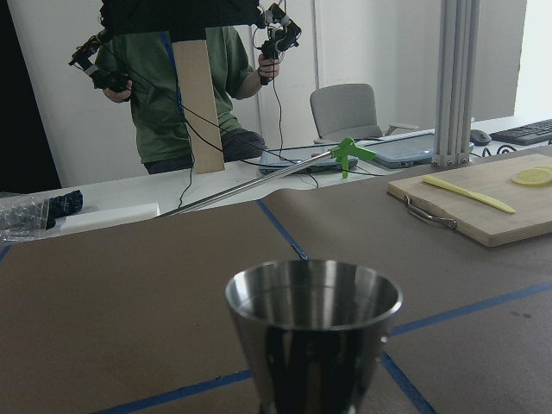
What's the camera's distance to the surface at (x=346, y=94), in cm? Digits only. 223.2
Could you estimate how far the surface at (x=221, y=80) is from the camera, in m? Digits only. 1.584
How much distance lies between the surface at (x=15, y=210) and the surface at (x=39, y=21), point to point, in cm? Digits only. 166.4
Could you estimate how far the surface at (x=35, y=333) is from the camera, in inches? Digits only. 16.1
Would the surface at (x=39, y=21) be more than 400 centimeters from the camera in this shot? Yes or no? No
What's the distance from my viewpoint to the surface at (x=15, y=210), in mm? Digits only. 867
